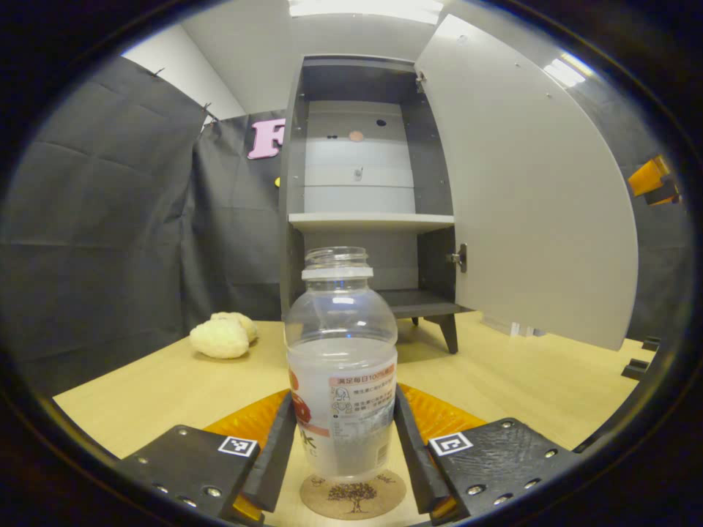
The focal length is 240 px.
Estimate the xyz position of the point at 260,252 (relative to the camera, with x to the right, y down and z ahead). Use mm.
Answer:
(-432, -58, 1053)

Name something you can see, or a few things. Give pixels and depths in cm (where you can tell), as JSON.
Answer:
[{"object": "round coaster", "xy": [352, 497]}, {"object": "table", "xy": [163, 380], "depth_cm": 30.4}]

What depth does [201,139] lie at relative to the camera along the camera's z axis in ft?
3.602

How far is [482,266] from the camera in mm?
385

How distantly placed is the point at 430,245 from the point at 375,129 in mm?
543

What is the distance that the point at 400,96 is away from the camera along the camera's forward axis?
2.301ft

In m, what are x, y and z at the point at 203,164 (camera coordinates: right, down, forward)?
(-0.864, -0.678, 1.075)

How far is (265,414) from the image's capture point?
3.98 inches

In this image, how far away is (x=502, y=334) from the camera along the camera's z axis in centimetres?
56.5

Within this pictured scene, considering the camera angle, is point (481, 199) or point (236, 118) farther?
point (236, 118)

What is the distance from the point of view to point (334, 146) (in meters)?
0.734

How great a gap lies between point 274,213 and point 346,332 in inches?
42.66

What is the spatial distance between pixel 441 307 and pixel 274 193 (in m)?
0.986

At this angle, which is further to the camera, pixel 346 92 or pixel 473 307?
pixel 346 92

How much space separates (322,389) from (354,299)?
55mm

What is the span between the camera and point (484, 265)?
37.9 cm

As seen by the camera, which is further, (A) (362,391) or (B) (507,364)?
(B) (507,364)

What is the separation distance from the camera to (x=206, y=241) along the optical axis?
101.8 centimetres
